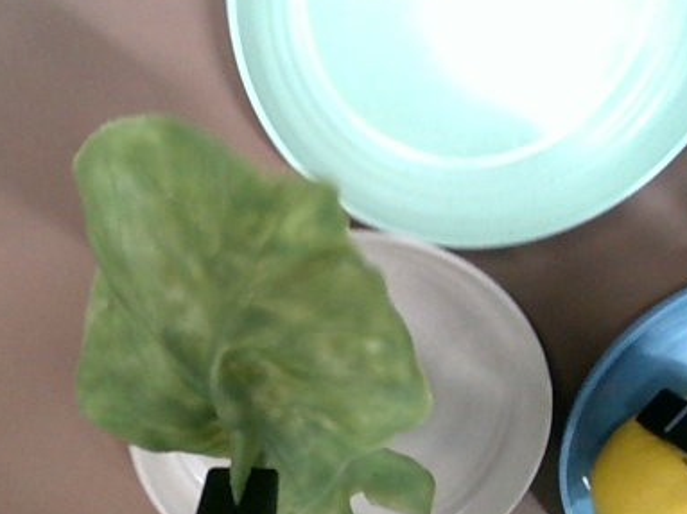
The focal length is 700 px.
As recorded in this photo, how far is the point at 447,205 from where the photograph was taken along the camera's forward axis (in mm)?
297

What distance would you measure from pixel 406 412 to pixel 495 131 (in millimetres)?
163

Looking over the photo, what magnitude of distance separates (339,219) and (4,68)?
7.44 inches

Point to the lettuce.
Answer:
(235, 334)

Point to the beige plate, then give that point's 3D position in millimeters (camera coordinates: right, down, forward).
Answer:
(486, 387), at (69, 64, 342)

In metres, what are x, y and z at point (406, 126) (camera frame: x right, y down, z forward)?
(0.025, -0.054, 0.291)

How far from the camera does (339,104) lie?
28.1 centimetres

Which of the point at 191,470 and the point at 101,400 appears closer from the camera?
the point at 101,400

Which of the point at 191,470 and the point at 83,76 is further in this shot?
the point at 191,470

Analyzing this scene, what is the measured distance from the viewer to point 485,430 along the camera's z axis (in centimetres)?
34.9

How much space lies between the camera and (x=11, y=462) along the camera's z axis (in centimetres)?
33.8

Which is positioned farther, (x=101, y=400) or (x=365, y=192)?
(x=365, y=192)

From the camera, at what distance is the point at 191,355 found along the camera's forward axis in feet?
0.51

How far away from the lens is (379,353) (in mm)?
161

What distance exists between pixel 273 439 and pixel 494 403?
8.19 inches

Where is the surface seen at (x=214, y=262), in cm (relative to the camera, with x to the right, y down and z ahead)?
(-2.9, 0.1, 15.3)

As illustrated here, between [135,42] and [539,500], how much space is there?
0.991 feet

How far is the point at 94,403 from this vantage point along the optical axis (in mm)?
161

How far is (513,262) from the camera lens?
1.065 feet
